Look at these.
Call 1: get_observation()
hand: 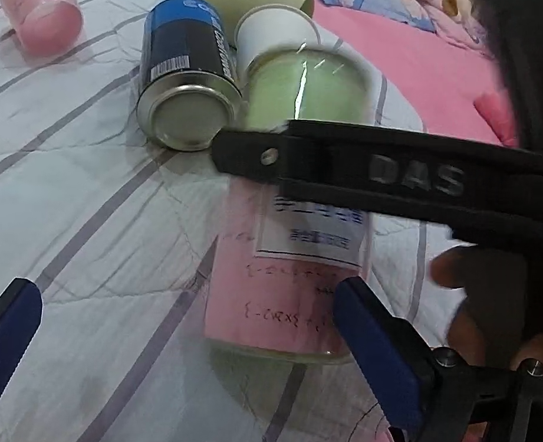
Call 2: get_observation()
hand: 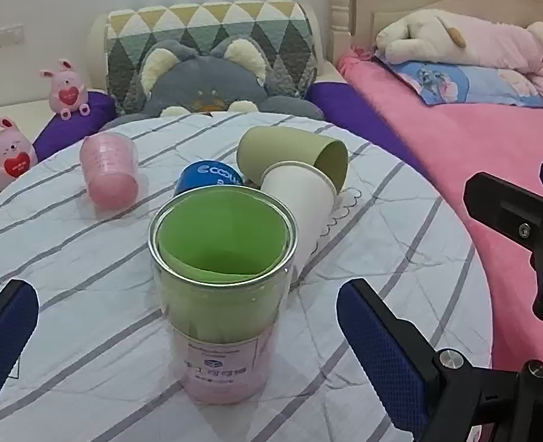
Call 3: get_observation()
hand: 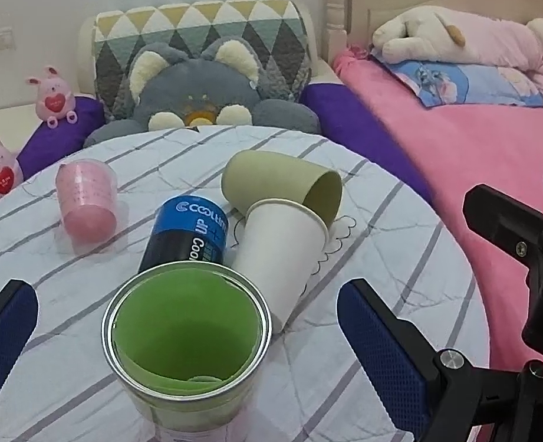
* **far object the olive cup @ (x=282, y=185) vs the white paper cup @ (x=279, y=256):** olive cup
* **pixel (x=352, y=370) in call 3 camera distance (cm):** 25
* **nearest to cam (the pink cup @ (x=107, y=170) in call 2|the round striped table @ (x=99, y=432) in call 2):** round striped table
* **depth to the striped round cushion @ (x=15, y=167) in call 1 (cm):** 17
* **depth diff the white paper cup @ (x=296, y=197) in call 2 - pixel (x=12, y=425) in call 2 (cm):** 12
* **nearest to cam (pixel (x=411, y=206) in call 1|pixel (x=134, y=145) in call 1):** pixel (x=411, y=206) in call 1
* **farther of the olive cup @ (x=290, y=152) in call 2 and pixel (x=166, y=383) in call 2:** olive cup @ (x=290, y=152) in call 2
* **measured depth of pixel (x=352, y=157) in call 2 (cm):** 46
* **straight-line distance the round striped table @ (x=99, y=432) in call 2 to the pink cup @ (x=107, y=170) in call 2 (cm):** 25
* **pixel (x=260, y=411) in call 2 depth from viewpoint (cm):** 22
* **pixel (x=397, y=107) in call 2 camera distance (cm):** 93
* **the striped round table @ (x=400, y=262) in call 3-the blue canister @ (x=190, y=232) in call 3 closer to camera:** blue canister
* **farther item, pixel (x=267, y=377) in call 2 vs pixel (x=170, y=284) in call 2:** pixel (x=267, y=377) in call 2
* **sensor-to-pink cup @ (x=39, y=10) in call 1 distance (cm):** 19
